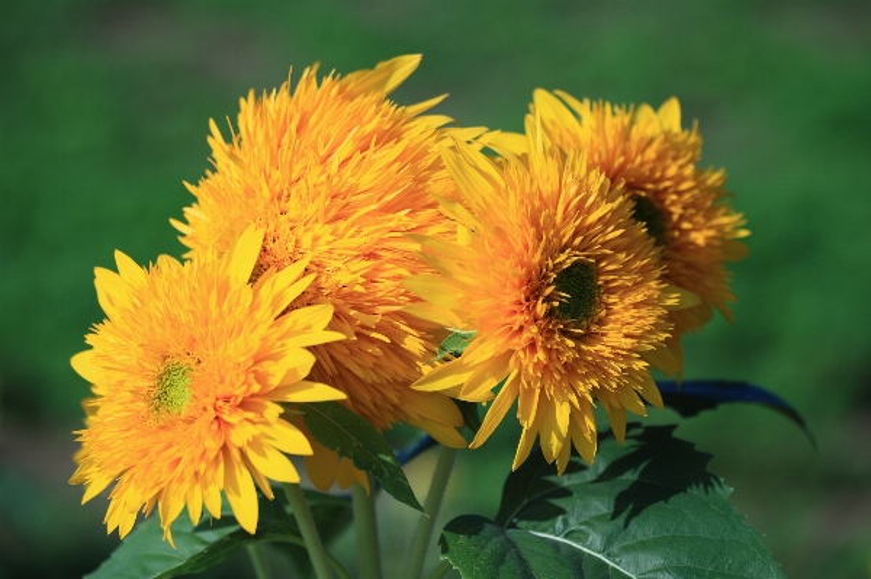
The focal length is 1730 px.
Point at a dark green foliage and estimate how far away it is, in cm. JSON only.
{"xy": [359, 446], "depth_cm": 70.4}
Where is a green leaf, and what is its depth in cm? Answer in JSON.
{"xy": [725, 393], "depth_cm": 88.4}
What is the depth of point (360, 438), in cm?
70.5
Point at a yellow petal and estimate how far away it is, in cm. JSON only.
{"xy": [240, 492], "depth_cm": 68.8}
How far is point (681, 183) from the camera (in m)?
0.814
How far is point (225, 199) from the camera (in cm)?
73.0
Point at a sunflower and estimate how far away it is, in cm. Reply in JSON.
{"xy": [344, 230], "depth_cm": 70.9}
